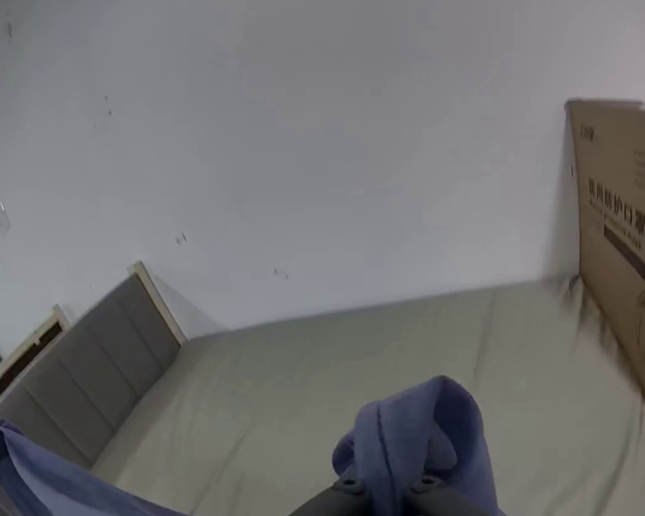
Q: Distance of the spot at pixel (165, 120) from the lens?
A. 48.7 cm
B. 102.6 cm
C. 216.0 cm
A: B. 102.6 cm
Q: Distance from camera: which is greater, the spot at pixel (329, 346) or the spot at pixel (157, 268)?
A. the spot at pixel (157, 268)
B. the spot at pixel (329, 346)
A: A. the spot at pixel (157, 268)
Q: Is the distance from the camera to the spot at pixel (441, 272) greater than the distance to the spot at pixel (335, 442)?
A. No
B. Yes
A: B. Yes
Q: Tell me the distance between the camera and the spot at pixel (390, 335).
A. 44.5 cm
B. 357.9 cm
C. 178.7 cm
D. 89.2 cm
A: D. 89.2 cm
Q: camera to the spot at pixel (498, 57) distance pls
A. 70.3 cm
B. 150.1 cm
A: A. 70.3 cm
Q: What is the distance between the spot at pixel (157, 268) and the spot at pixel (329, 346), measured point to point?
A. 166.4 cm
B. 79.3 cm
A: B. 79.3 cm
